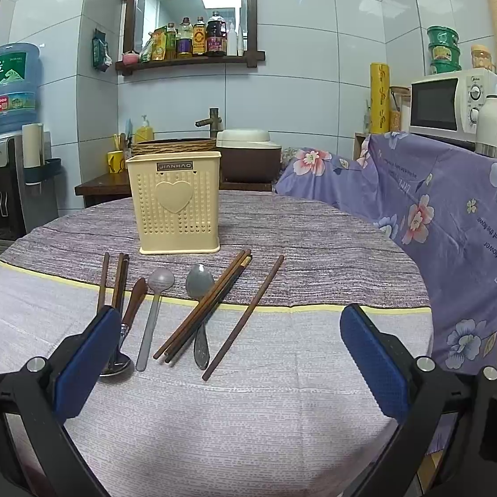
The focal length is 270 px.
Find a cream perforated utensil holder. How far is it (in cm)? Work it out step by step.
Pixel: (177, 204)
Edges: (134, 205), (218, 201)
Size in the image = √((218 - 134)² + (205 - 201)²) = 84 px
Actual size ≈ 13.2 cm
Distance = focal length · actual size / size in the image = 270 · 13.2 / 84 = 42.4 cm
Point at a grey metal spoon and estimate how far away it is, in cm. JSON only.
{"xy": [199, 292], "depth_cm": 32.8}
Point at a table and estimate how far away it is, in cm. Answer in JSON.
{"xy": [229, 421], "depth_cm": 17.0}
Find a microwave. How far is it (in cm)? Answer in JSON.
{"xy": [447, 104], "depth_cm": 63.8}
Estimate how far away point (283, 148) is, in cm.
136.6
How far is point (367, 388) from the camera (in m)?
0.186
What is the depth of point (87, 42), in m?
0.891
